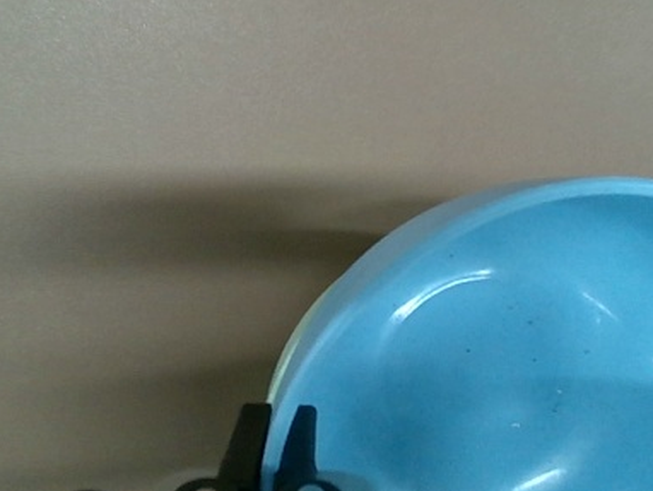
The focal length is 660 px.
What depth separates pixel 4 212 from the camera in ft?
0.686

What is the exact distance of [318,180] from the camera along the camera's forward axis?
22.8 centimetres

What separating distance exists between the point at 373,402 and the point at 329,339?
47 millimetres

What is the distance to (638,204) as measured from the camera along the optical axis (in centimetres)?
14.6

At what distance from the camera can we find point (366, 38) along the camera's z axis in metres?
0.220

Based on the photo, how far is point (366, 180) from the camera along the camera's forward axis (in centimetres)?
23.2

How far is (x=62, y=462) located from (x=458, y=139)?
0.587ft

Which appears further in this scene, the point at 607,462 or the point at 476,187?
the point at 476,187

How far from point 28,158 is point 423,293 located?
0.131 m

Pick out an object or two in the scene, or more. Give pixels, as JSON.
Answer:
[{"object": "green bowl", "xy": [284, 370]}]

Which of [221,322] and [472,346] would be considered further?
[221,322]

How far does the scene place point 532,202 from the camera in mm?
126

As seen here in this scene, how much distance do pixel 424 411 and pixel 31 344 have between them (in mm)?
131

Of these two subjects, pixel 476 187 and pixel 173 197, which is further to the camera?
pixel 476 187

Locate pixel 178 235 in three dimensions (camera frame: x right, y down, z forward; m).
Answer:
(-0.050, -0.004, 0.222)

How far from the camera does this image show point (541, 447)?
184 mm

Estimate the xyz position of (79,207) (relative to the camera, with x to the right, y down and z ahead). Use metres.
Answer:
(-0.080, -0.012, 0.214)

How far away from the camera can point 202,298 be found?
229mm
